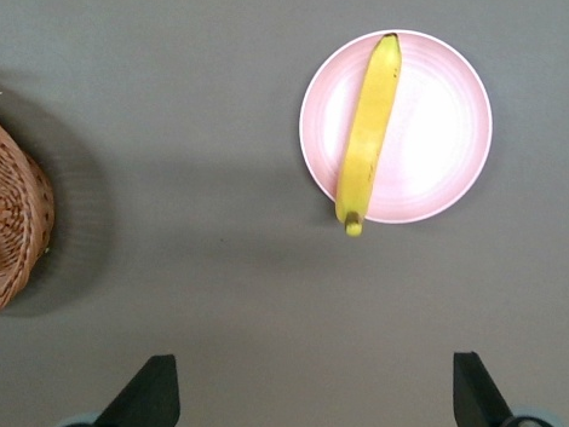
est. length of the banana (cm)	19.5
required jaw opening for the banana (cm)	3.4
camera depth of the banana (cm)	45.4
